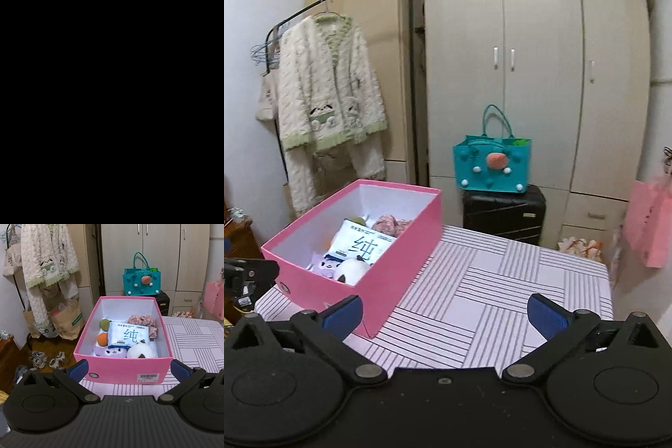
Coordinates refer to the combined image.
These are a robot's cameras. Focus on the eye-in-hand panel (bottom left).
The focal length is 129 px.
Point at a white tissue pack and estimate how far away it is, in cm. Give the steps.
Location: (128, 334)
Opposite edges: (107, 333), (149, 338)
Span in the image = sqrt((149 - 107)^2 + (338 - 333)^2) = 42 px
Real span ≈ 12.3 cm
Distance = focal length * real span / span in the image = 129 * 12.3 / 42 = 37.8 cm
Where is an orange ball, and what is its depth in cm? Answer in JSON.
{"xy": [102, 339], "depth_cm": 39.9}
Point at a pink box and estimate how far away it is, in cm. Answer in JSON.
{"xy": [123, 370], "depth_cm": 26.4}
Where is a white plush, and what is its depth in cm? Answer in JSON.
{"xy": [141, 352], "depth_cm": 29.8}
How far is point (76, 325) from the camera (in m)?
1.179
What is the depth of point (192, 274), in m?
1.106
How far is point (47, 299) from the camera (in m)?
1.214
